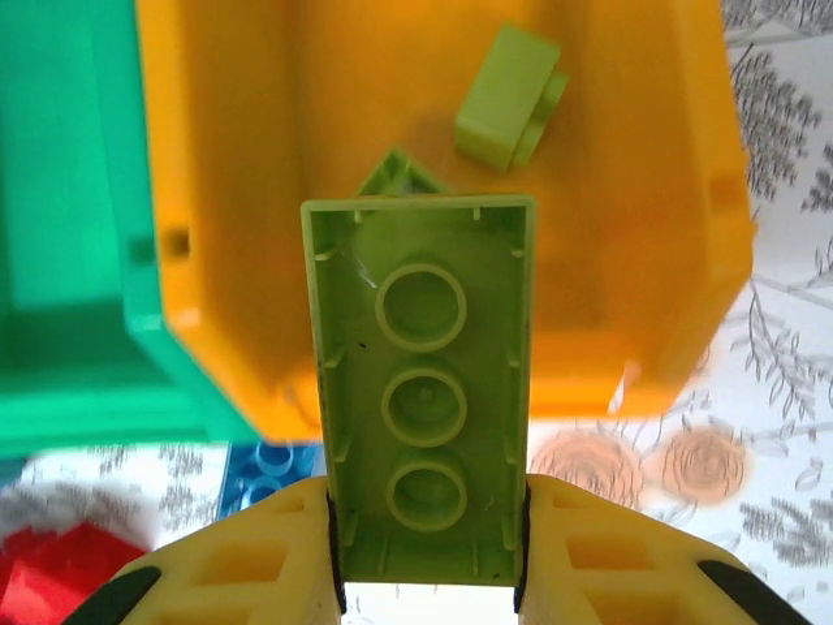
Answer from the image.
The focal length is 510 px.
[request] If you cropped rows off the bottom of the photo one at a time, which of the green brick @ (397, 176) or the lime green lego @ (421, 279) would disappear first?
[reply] the lime green lego
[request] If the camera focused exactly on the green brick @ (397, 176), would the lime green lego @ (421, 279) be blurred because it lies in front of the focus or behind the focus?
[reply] in front of the focus
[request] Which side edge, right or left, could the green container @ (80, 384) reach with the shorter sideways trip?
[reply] left
